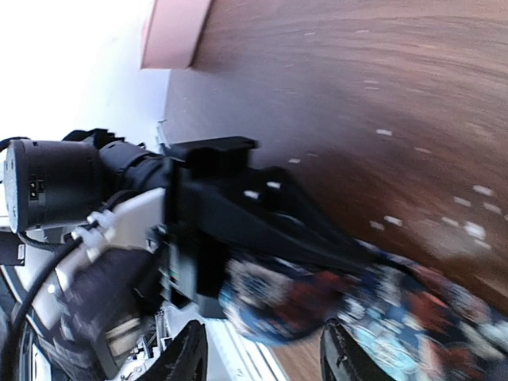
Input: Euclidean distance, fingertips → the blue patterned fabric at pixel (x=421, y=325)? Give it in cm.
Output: 6.9 cm
